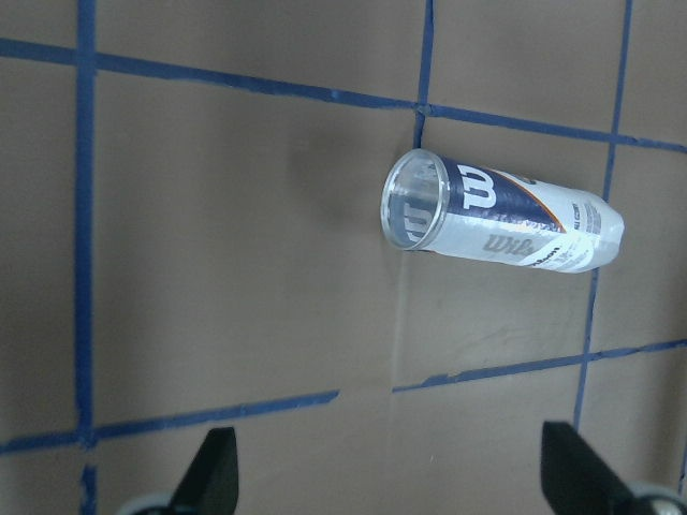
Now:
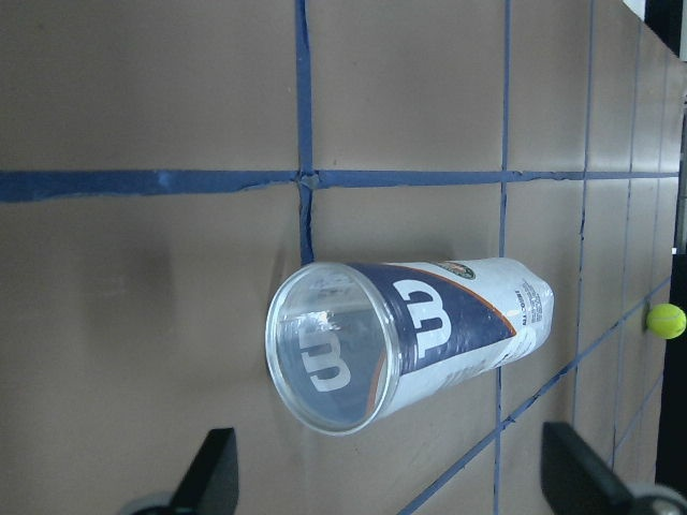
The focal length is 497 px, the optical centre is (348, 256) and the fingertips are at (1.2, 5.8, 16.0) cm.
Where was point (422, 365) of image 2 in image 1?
[465, 214]
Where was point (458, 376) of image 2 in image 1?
[503, 243]
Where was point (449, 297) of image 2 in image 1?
[500, 184]
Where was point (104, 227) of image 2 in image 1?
[302, 114]
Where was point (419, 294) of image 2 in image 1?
[475, 175]
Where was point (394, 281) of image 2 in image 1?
[459, 165]
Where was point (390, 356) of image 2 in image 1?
[441, 201]
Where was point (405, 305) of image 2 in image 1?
[460, 176]
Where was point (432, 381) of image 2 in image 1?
[475, 232]
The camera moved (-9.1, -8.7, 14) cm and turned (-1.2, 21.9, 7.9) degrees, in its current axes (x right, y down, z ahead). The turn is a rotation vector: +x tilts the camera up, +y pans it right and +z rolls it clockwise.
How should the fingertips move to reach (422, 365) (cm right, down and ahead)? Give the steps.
In image 1: (465, 214)
Lens distortion: small
Corrected for the turn = (465, 214) rotated by (1.2, -21.9, -7.9) degrees = (265, 202)
Shift in y = 202 - 365 = -163 px
Pixels from centre = 202 - 256 = -54 px
Depth = (focal length * move down - pixels from centre * move ahead) / shift = (497 * (-8.7) - (-54) * 14) / (-163) = (-4323.9 - (-756)) / (-163) = -3567.9 / (-163) = 21.9 cm
Right of the camera = (x - centre x) * depth / focal length = (422 - 348) * 21.9 / 497 = 3.3 cm
Down from the camera = (y - centre y) * depth / focal length = (365 - 256) * 21.9 / 497 = 4.8 cm
Offset = (right, down, depth) - fingertips = (3.3, 4.8, 21.9) - (1.2, 5.8, 16.0) = (2.1, -1.0, 5.9) cm
Between the fingers? no
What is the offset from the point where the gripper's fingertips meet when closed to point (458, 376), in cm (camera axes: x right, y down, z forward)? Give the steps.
In image 1: (503, 243)
Lens distortion: small
Corrected for the turn = (503, 243) rotated by (1.2, -21.9, -7.9) degrees = (305, 226)
Shift in x = 305 - 458 = -153 px
Pixels from centre = 305 - 348 = -43 px
Depth = (focal length * move right - pixels from centre * move ahead) / shift = (497 * (-9.1) - (-43) * 14) / (-153) = (-4522.7 - (-602)) / (-153) = -3920.7 / (-153) = 25.6 cm
Right of the camera = (x - centre x) * depth / focal length = (458 - 348) * 25.6 / 497 = 5.7 cm
Down from the camera = (y - centre y) * depth / focal length = (376 - 256) * 25.6 / 497 = 6.2 cm
Offset = (right, down, depth) - fingertips = (5.7, 6.2, 25.6) - (1.2, 5.8, 16.0) = (4.5, 0.4, 9.6) cm
Between the fingers? no
